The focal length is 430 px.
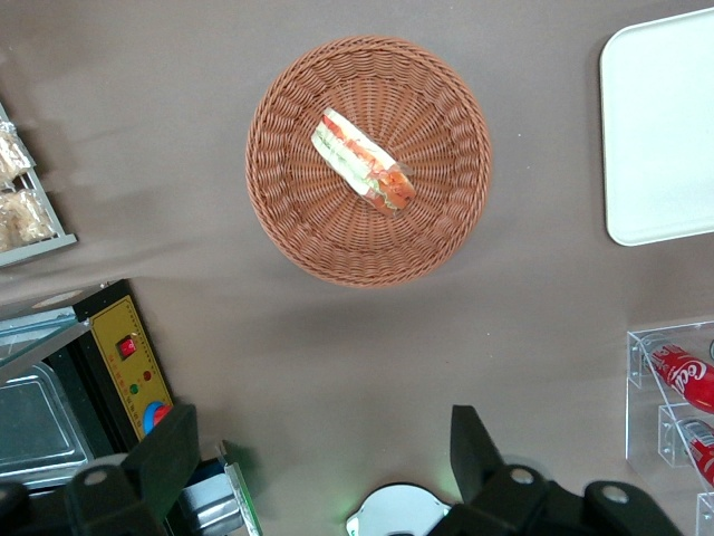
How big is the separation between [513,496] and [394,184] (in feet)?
1.27

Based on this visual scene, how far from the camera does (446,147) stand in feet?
1.78

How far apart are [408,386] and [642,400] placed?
0.35 meters

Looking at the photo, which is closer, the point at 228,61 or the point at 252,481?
the point at 228,61

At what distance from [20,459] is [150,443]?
606 millimetres

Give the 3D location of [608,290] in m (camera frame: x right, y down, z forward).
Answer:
(0.346, 0.024, 0.599)

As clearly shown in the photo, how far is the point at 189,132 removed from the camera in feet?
1.86

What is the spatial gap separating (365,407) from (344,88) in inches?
17.98

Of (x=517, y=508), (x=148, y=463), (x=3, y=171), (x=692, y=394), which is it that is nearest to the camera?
(x=517, y=508)

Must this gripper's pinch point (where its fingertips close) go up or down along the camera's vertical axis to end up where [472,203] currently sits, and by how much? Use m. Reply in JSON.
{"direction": "up", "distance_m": 0.137}

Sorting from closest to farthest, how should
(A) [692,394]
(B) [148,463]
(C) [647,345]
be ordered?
(B) [148,463] < (A) [692,394] < (C) [647,345]

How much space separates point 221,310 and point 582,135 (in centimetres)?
54.4

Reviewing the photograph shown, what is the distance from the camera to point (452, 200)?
55.1 centimetres

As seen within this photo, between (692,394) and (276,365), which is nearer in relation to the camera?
(692,394)

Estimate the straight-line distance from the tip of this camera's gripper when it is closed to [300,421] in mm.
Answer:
556

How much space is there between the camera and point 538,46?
0.52 meters

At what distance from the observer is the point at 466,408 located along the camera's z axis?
0.465 ft

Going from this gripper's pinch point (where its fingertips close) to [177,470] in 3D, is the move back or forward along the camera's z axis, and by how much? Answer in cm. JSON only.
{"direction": "back", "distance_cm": 3.1}

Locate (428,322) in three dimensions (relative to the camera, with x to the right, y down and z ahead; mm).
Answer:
(99, 70, 625)

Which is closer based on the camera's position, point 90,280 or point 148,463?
point 148,463

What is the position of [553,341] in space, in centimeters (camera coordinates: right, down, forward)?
(28.1, 9.7, 62.5)

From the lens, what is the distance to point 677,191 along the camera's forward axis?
55.4 centimetres

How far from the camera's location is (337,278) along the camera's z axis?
0.55 metres

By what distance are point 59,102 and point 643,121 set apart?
0.75 meters

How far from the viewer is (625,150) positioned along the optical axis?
1.780ft

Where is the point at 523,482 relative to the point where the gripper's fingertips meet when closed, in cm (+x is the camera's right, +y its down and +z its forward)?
(5.1, -0.3, -6.2)

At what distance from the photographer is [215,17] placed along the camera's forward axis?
0.53 m
